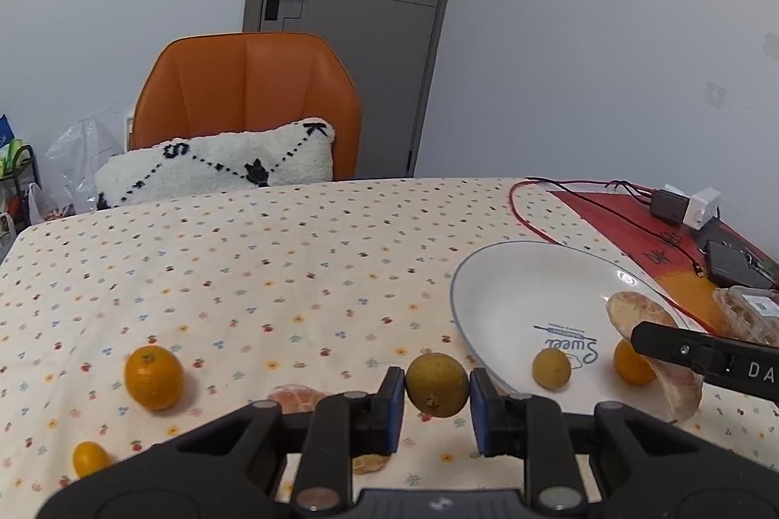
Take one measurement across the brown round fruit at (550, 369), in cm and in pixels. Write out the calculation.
True span ≈ 2.7 cm
Edge pixels: (531, 369), (571, 369)
Span in pixels = 571 − 531 = 40 px
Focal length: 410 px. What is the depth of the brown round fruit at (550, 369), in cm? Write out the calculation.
Depth = focal length × true span ÷ span in pixels = 410 × 2.7 ÷ 40 = 27.7 cm
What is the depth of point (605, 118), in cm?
103.0
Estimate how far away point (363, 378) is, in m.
0.257
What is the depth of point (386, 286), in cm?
34.2
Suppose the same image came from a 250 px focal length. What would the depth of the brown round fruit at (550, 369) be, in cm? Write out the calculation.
Depth = focal length × true span ÷ span in pixels = 250 × 2.7 ÷ 40 = 16.9 cm
